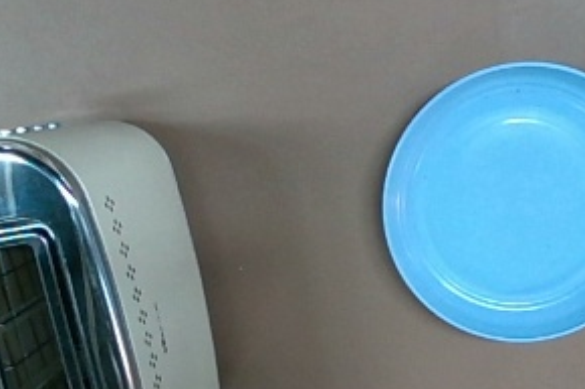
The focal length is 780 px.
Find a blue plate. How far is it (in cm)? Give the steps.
Location: (527, 184)
Edge pixels: (525, 63), (525, 341)
Size in pixels = 341 - 63 = 278 px
Physical size ≈ 19.9 cm
Distance = focal length × physical size / size in pixels = 780 × 19.9 / 278 = 55.8 cm
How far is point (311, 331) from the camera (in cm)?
59.6
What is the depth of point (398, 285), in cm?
58.7
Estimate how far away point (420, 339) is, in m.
0.596
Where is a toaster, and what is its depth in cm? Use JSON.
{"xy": [51, 226], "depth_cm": 39.5}
